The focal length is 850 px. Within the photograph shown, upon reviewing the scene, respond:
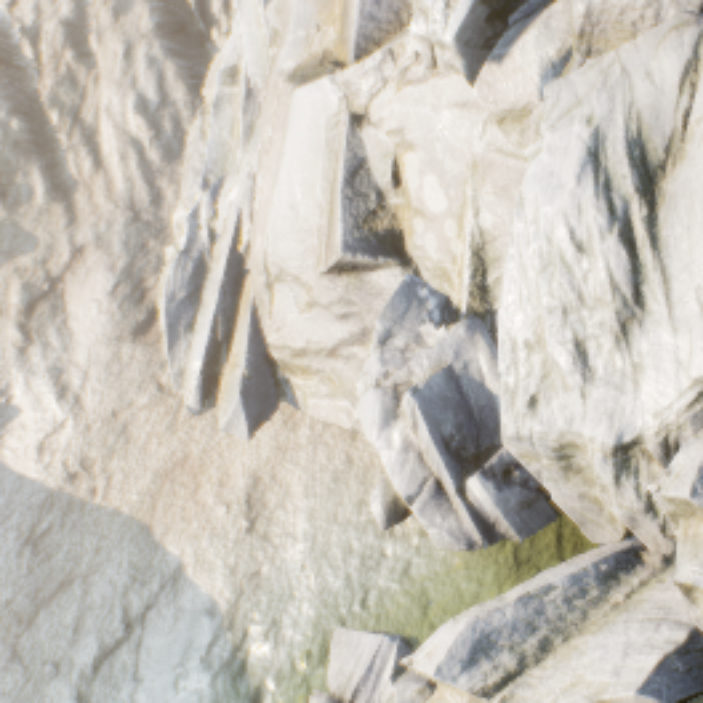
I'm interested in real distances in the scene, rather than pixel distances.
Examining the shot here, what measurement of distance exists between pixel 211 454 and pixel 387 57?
390 inches

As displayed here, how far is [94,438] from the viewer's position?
24.3 meters

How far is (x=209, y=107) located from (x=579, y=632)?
861 inches

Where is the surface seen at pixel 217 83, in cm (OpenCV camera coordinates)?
(-362, -780, 2641)

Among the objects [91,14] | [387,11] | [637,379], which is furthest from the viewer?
[91,14]

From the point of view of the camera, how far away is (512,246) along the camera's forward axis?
12468mm

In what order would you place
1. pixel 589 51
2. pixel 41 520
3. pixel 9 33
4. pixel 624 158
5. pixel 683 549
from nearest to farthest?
pixel 683 549 → pixel 624 158 → pixel 589 51 → pixel 41 520 → pixel 9 33

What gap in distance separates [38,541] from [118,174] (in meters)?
12.6

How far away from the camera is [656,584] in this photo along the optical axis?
1032cm

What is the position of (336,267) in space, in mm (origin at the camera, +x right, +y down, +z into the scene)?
(-143, -1714, 18041)

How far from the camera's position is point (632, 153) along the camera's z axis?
1077 centimetres

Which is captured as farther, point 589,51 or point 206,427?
point 206,427

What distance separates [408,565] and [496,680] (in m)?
3.76

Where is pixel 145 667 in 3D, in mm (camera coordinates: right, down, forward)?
(-3887, 6291, 17917)

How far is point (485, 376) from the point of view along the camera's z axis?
1399cm

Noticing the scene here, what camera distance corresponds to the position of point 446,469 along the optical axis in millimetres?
13926

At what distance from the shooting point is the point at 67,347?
89.5ft

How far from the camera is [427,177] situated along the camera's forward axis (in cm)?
1574

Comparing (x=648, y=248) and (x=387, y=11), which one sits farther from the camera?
(x=387, y=11)

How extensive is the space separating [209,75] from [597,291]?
70.1ft

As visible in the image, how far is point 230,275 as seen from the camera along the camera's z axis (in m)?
22.7

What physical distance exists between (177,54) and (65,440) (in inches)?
548
